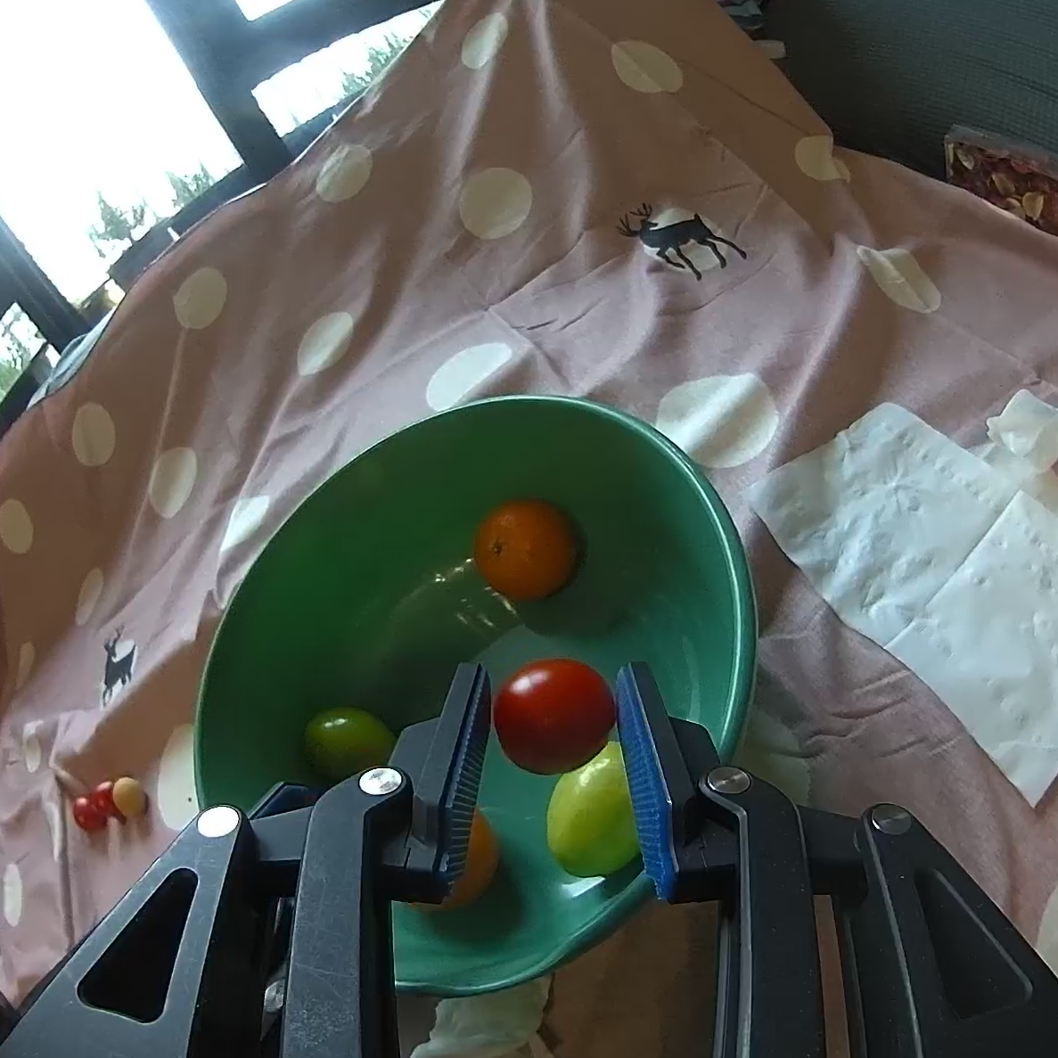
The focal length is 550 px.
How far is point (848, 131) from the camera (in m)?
0.35
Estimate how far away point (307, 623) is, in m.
0.22
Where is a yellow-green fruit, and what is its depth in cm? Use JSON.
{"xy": [590, 807], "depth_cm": 14.8}
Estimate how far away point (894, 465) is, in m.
0.21
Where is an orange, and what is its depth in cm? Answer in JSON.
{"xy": [525, 542], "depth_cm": 21.7}
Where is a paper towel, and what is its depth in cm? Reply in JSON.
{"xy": [931, 554], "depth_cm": 18.4}
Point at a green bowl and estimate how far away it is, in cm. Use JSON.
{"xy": [362, 602], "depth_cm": 23.7}
